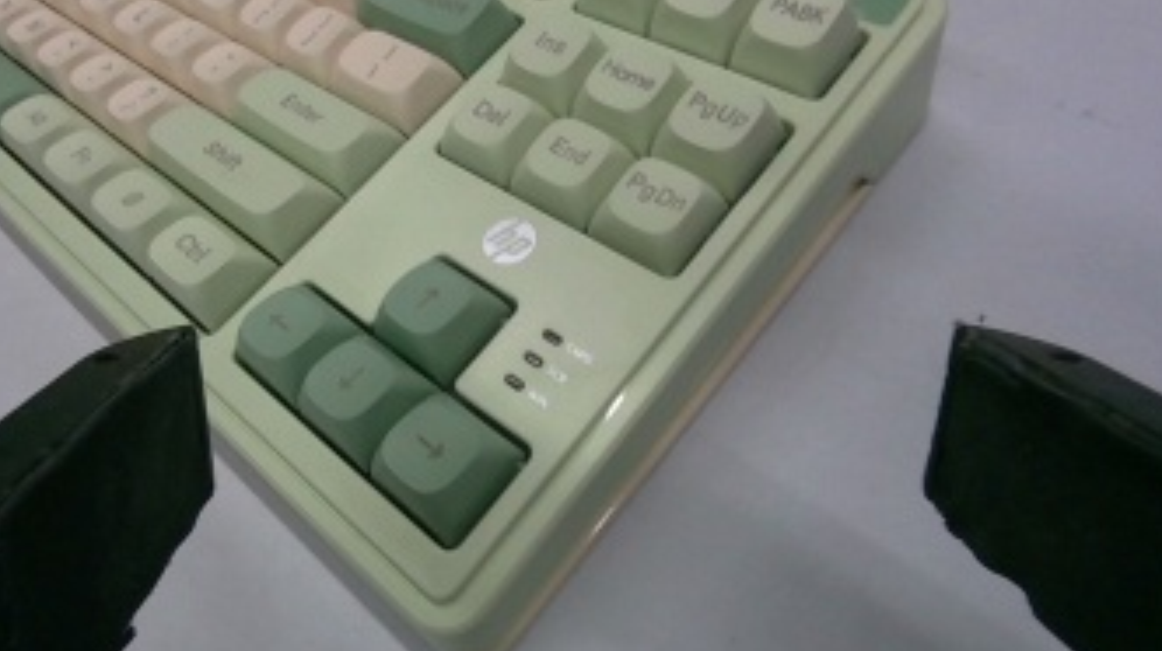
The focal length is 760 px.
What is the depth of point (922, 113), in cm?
16.3
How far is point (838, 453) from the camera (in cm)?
13.2
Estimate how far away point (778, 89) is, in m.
0.142
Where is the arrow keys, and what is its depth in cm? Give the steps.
Pixel: (372, 376)
Endpoints: (325, 431), (391, 359)
Size in the image = √((391 - 325)² + (431 - 359)²) = 98 px
Real size ≈ 1.6 cm
Depth = focal length · real size / size in the image = 760 · 1.6 / 98 = 12.4 cm
